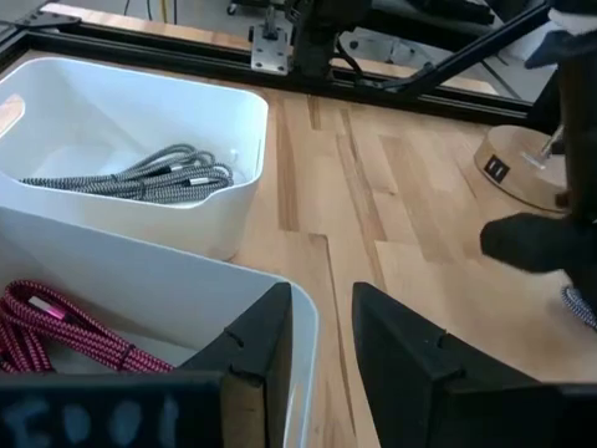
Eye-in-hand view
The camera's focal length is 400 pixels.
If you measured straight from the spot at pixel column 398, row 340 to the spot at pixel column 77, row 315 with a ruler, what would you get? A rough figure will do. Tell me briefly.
approx 218 mm
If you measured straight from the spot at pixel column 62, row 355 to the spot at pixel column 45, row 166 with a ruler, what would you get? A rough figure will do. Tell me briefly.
approx 183 mm
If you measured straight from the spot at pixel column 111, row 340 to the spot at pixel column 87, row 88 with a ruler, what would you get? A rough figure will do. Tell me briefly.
approx 239 mm
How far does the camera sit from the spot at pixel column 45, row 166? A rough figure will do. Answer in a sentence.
The camera is 339 mm from the spot at pixel column 45, row 166.
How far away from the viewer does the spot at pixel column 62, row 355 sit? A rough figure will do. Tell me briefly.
Somewhere near 233 mm.
